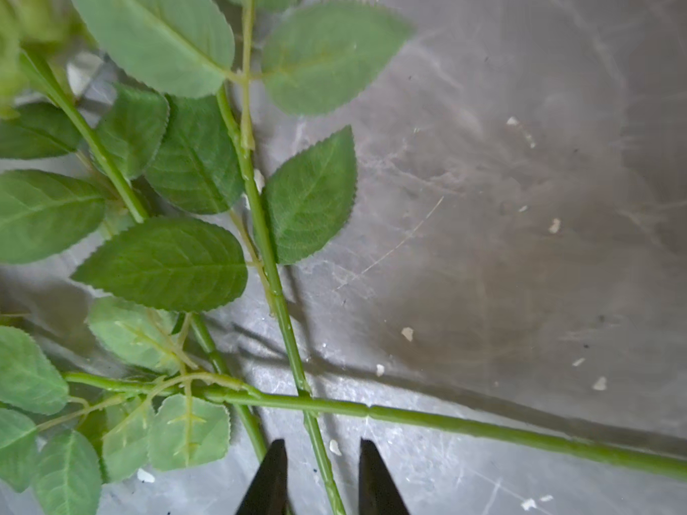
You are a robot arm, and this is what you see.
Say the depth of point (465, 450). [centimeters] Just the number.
13.3
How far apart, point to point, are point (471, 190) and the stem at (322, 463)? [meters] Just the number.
0.115
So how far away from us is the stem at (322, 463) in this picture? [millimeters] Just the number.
139
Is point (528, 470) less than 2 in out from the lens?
No
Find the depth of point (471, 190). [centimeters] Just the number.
12.3
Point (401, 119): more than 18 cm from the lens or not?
No
